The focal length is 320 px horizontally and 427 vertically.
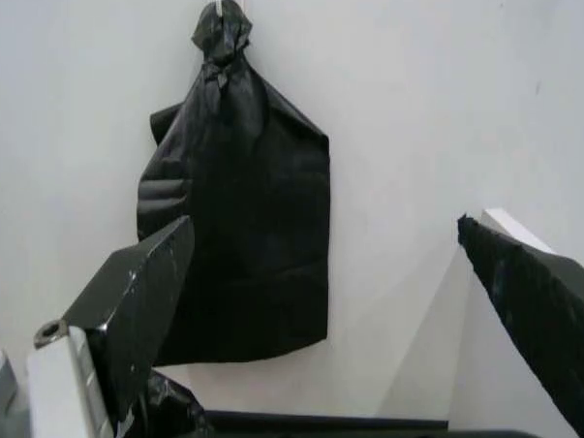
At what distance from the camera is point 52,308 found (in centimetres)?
51.9

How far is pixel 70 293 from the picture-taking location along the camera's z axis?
0.508 m

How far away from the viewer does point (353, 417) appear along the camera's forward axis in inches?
19.42

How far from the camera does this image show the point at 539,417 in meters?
0.315

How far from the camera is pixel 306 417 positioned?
50.3 cm

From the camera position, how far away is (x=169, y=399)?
39.4 cm

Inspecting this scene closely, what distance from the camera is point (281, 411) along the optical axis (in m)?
0.507

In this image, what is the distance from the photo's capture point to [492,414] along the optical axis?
0.390 meters

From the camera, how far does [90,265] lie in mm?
496
